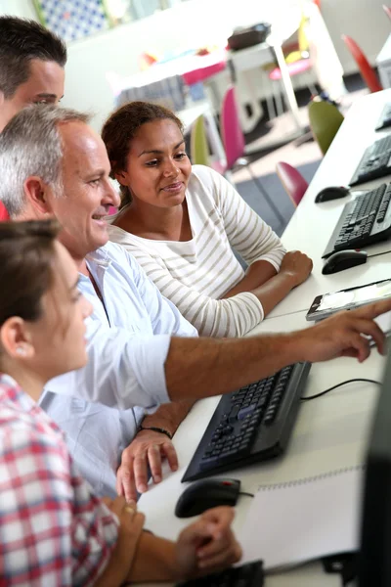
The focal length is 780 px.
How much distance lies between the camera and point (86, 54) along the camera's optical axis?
9.06 m

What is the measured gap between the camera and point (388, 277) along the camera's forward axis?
5.96 feet

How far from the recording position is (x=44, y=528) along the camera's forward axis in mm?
866

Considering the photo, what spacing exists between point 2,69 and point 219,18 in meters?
7.17

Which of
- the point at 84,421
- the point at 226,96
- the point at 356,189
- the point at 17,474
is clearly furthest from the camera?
the point at 226,96

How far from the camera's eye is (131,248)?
212 centimetres

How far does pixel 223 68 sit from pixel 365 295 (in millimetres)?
6265

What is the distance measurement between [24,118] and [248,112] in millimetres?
7491

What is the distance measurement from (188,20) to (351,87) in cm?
205

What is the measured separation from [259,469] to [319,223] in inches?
55.3

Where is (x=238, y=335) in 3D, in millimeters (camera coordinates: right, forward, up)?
(112, 1994, -107)

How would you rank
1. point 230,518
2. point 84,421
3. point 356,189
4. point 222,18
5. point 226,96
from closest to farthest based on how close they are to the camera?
point 230,518 → point 84,421 → point 356,189 → point 226,96 → point 222,18

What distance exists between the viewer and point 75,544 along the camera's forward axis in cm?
92

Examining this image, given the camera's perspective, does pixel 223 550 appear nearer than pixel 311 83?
Yes

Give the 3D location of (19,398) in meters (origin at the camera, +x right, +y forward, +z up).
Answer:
(-0.23, 1.00, -0.13)

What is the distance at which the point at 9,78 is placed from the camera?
2.16 meters

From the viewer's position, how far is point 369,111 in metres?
3.83

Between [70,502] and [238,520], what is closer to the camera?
[70,502]

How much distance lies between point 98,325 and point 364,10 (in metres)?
8.16

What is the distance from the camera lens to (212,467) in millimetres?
1303

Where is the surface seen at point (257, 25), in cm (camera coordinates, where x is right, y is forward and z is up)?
(61, 768, 264)

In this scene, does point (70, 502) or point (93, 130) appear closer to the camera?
point (70, 502)

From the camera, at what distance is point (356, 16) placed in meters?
8.70
